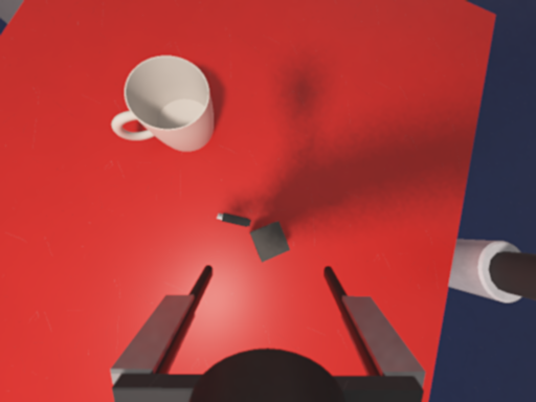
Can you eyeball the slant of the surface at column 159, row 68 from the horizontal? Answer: Roughly 89°
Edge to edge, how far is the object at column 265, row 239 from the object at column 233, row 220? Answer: Roughly 0.7 centimeters
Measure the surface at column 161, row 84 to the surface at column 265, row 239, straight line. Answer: Roughly 23.9 centimeters
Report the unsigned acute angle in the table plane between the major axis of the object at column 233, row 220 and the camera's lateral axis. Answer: Roughly 13°
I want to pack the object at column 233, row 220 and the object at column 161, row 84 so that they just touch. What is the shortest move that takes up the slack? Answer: Roughly 9.6 centimeters
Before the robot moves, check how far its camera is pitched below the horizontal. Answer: Roughly 80°
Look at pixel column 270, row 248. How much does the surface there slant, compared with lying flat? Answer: Roughly 0°
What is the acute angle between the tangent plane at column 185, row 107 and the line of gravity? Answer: Roughly 90°
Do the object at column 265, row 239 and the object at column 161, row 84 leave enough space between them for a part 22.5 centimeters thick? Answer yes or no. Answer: No
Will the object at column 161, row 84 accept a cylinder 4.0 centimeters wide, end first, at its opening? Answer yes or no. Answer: Yes
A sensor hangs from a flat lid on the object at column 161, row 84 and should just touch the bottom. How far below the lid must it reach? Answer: Roughly 7.0 centimeters
